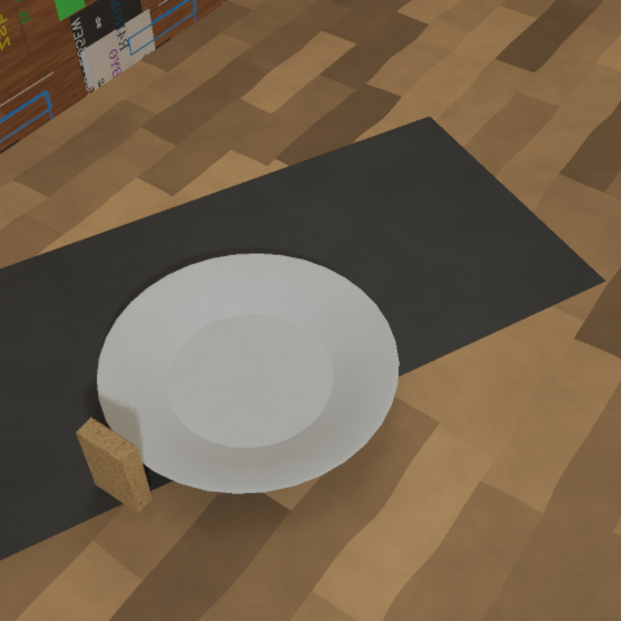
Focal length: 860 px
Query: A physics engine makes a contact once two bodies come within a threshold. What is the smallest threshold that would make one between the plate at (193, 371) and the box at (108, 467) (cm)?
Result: 0.6 cm
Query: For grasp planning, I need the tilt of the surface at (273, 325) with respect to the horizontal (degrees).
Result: 0°
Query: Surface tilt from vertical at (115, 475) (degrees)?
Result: 0°
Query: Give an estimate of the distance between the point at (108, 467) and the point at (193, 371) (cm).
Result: 9.8 cm
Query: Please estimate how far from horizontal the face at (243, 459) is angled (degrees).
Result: 25°
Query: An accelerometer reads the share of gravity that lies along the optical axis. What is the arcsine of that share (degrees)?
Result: 49°
